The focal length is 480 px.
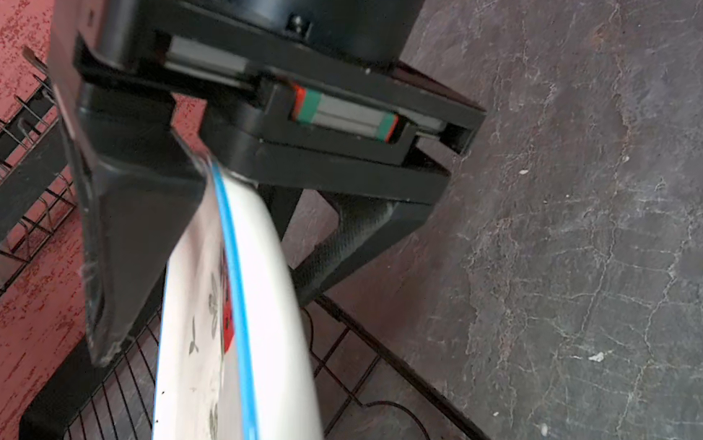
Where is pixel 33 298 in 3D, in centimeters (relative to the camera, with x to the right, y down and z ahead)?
(-38.5, 8.8, 55.7)

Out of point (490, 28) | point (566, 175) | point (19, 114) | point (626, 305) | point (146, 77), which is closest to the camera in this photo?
point (146, 77)

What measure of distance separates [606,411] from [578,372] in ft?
0.07

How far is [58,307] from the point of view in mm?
579

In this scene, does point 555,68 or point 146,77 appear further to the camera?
point 555,68

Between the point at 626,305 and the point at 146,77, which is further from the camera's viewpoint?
the point at 626,305

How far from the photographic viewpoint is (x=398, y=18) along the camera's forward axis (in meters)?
0.10

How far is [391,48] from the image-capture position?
0.11 meters

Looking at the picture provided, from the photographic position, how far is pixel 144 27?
72mm

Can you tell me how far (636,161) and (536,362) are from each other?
139mm

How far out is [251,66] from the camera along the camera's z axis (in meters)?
0.09

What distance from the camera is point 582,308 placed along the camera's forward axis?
0.30 metres

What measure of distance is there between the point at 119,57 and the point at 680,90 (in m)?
0.37

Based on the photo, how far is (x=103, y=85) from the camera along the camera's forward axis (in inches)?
3.45

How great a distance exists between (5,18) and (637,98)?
610 mm

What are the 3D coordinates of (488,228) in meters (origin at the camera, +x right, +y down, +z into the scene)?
(0.097, 0.005, 0.363)

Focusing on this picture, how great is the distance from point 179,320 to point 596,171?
285 mm

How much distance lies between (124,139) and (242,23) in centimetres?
3.0

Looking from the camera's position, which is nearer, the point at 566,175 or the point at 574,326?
the point at 574,326

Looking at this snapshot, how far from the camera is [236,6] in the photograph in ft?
0.30

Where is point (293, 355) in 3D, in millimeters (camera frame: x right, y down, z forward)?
(-10, 20, 78)

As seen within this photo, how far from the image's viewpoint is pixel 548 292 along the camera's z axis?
316 millimetres

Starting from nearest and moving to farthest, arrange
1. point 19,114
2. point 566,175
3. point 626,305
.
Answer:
point 626,305 < point 566,175 < point 19,114
